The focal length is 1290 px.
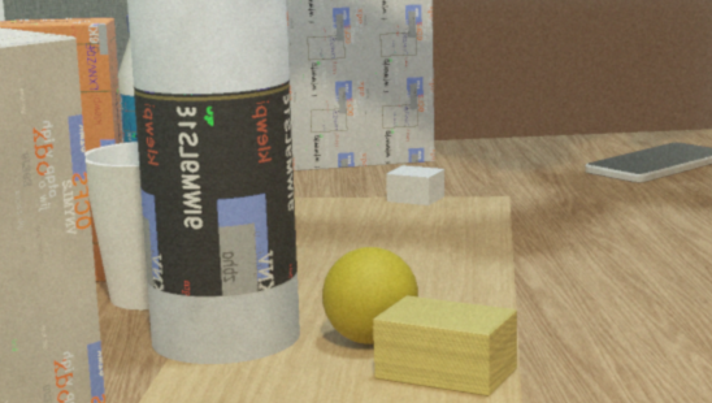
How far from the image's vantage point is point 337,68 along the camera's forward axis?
119.9 centimetres

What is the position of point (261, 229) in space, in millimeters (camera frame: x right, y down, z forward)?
(-53, 16, 727)

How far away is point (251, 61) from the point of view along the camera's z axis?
2.308 feet

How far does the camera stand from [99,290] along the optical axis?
87.9 centimetres

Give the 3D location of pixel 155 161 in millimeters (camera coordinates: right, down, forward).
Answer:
(-111, -22, 720)

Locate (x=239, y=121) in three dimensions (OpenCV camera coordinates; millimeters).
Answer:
(-63, -44, 707)

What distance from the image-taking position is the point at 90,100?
86.7 cm

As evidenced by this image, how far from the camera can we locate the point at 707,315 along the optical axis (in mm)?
787

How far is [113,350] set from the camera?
0.766 m

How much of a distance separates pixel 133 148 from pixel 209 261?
178 mm

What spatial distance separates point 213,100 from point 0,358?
0.209 metres

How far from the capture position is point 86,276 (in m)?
0.568

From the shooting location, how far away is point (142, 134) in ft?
2.383

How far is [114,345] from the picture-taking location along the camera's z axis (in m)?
0.775
